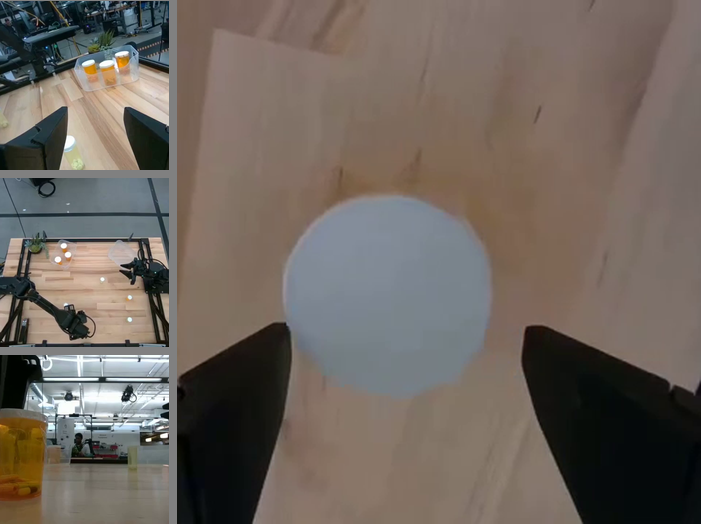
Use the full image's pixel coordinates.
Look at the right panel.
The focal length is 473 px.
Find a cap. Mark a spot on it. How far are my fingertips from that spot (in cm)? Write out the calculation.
Where the fingertips would meet: at (414, 348), depth ≈ 11.0 cm
Cap: at (391, 296), depth ≈ 10.0 cm
Ahead = object depth − fingertip depth = 10.0 − 11.0 = -1.0 cm
Right of the fingertips ≈ -0.6 cm
Down from the fingertips ≈ -1.3 cm
Straight-line distance = √(ahead² + right² + down²) = √((-1.0)² + (-0.6)² + (-1.3)²) = 1.7 cm
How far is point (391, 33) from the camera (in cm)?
14.9
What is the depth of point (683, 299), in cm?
17.0
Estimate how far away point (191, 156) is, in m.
0.16
